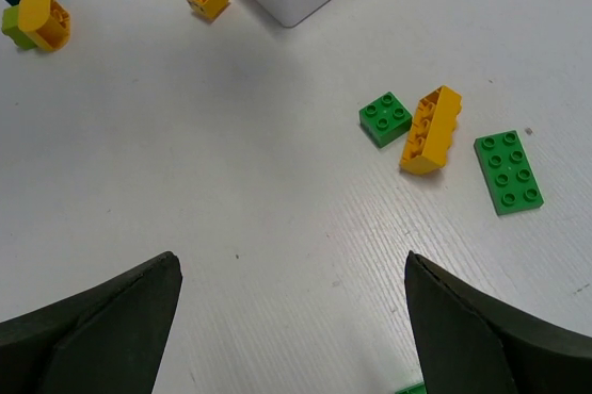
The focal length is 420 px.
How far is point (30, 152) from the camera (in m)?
0.42
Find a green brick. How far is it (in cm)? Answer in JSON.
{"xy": [512, 183], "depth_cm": 31.2}
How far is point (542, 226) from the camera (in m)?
0.31
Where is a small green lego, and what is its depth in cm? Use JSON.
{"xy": [384, 119], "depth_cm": 33.6}
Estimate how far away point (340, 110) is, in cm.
37.2
